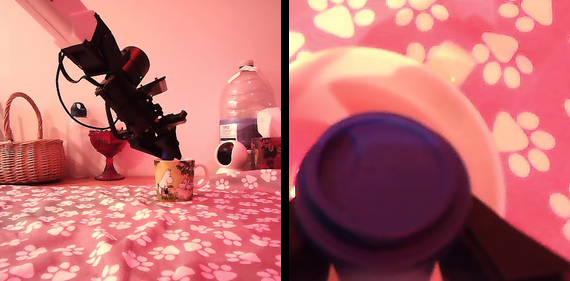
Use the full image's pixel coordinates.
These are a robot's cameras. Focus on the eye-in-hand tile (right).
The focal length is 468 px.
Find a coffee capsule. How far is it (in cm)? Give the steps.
Location: (382, 185)
Edges: (304, 158), (445, 248)
Apparent span = √((445 − 304)² + (248 − 158)²) = 167 px
Real span ≈ 3.0 cm
Depth = focal length × real span / apparent span = 468 × 3.0 / 167 = 8.4 cm
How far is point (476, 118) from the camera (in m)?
0.146
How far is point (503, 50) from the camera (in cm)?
24.8
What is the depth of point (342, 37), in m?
0.241
